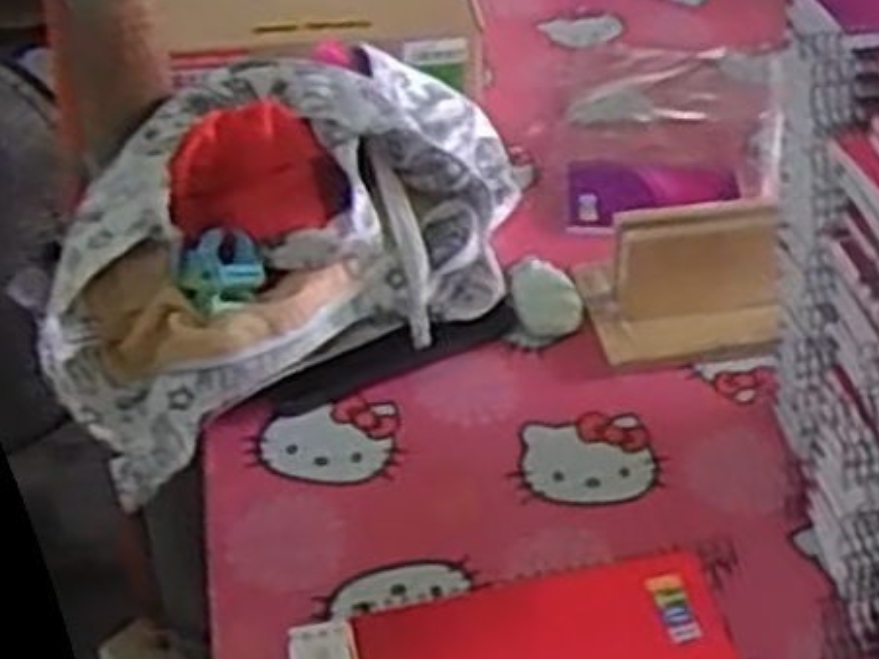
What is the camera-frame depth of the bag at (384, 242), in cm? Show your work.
Opposite edges: (42, 370), (489, 117)
True span across the line of sight ≈ 32.9 cm
Apparent span = √((489 - 42)² + (370 - 117)²) = 514 px
Focal length ≈ 1390 px
Distance from the camera = focal length × true span / apparent span = 1390 × 32.9 / 514 = 89.0 cm
